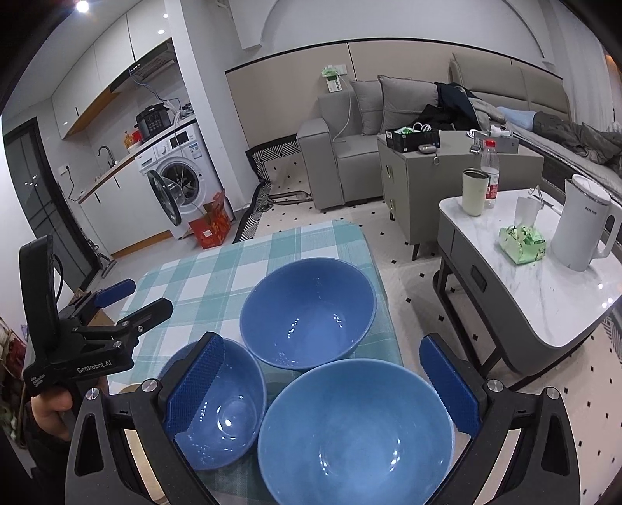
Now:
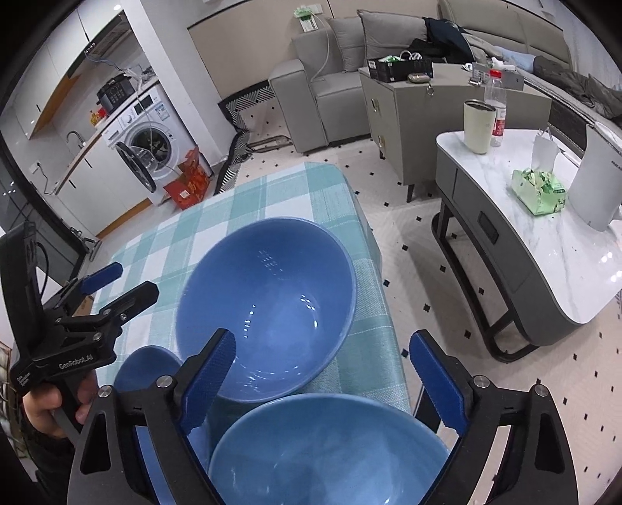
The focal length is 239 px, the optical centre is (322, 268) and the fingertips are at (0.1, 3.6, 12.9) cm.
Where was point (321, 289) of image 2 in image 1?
[347, 311]
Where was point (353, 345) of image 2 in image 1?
[367, 352]
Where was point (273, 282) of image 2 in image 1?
[311, 306]
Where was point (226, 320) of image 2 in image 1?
[265, 338]
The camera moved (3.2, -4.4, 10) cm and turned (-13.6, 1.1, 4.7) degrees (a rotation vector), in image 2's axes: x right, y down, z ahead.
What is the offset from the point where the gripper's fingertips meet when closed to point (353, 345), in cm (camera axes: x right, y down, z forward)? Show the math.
Same point in image 1: (367, 352)
Lens distortion: small
With the camera's turn undone = (367, 352) rotated by (13.6, -1.1, -4.7) degrees = (364, 289)
Parallax in y = 289 - 345 = -56 px
Pixels from centre = 289 - 268 = 21 px
Depth = (focal length * move down - pixels from centre * move ahead) / parallax = (239 * (-4.4) - 21 * 10) / (-56) = (-1051.6 - 210) / (-56) = -1261.6 / (-56) = 22.5 cm
Right of the camera ~ 3.0 cm
Down from the camera ~ 7.6 cm
From the fingertips = (right, down, depth) - fingertips = (3.0, 7.6, 22.5) - (0.1, 3.6, 12.9) = (2.9, 4.0, 9.6) cm
Between the fingers? no
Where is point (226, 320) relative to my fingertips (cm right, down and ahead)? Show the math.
Same point in image 1: (265, 338)
Lens distortion: too large to triangulate
Estimated depth ~ 23.2 cm
Right of the camera ~ -10.0 cm
Down from the camera ~ 5.4 cm
From the fingertips = (right, down, depth) - fingertips = (-10.0, 5.4, 23.2) - (0.1, 3.6, 12.9) = (-10.1, 1.8, 10.3) cm
Between the fingers? no
